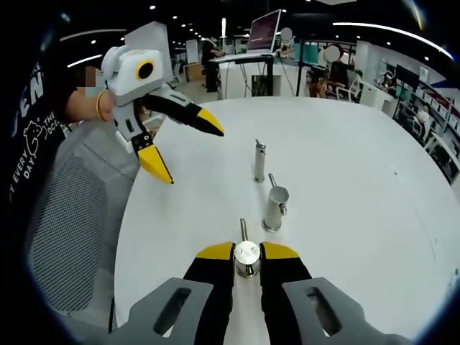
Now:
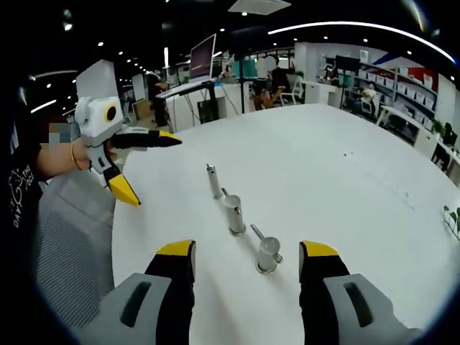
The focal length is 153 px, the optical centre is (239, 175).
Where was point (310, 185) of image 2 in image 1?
[357, 195]
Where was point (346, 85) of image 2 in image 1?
[402, 98]
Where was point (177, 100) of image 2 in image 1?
[232, 69]
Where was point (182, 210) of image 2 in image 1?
[215, 184]
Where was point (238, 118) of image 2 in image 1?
[294, 100]
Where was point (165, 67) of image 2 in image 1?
[222, 36]
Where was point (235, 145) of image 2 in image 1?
[288, 127]
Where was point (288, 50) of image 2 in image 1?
[350, 46]
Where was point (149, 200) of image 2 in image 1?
[182, 164]
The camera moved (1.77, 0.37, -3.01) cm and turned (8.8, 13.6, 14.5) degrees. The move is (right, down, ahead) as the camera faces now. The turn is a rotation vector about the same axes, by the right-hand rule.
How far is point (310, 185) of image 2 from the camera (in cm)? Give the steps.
Same point in image 1: (357, 195)
Lens distortion: too large to triangulate
Estimated depth ≈ 27.2 cm
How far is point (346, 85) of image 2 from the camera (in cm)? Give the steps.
Same point in image 1: (402, 98)
Lens distortion: too large to triangulate
Estimated depth ≈ 250.3 cm
